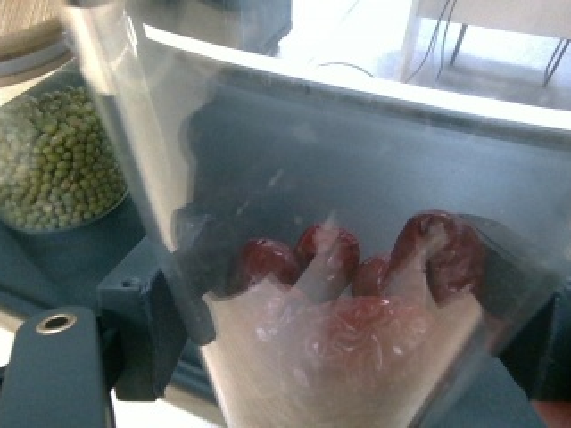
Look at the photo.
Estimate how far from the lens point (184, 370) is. 0.127 m
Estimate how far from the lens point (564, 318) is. 0.065 m
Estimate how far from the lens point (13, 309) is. 0.153 m
